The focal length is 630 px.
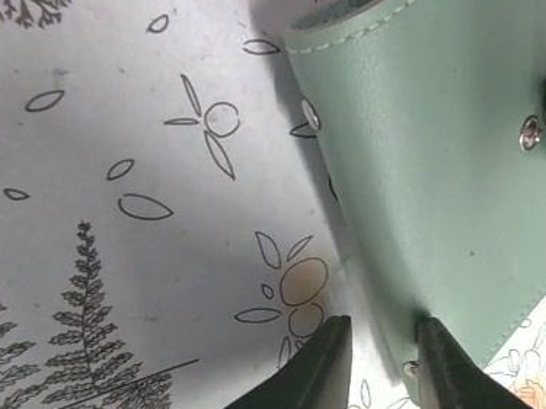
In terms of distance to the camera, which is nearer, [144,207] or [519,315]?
[144,207]

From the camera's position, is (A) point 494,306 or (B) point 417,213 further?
(A) point 494,306

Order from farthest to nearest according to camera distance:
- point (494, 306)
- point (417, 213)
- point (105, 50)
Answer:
point (494, 306) → point (417, 213) → point (105, 50)

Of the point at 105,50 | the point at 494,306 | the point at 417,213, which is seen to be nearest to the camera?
the point at 105,50

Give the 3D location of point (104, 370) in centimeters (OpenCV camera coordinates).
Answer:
(-3.0, 3.0, 11.9)

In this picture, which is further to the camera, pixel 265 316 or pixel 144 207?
pixel 265 316

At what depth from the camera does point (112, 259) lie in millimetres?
114

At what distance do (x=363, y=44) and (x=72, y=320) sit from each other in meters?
0.068

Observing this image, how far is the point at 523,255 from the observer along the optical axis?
0.519 feet

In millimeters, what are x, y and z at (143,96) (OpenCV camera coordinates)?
(-20, -17, 110)

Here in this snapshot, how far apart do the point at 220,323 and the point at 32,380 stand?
3.5cm

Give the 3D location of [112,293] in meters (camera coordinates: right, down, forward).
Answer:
(-0.027, 0.016, 0.116)

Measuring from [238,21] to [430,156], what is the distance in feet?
0.148

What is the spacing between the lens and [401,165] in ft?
0.399

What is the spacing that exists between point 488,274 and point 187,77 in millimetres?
87

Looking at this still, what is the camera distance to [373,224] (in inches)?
4.96

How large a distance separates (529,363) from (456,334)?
0.252 feet

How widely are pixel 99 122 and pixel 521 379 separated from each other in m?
0.171

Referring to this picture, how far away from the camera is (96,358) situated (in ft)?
0.385

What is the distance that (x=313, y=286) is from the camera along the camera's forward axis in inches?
5.56

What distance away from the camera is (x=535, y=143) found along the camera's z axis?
14.8 centimetres

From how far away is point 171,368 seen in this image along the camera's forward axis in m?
0.127

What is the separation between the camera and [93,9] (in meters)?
0.102
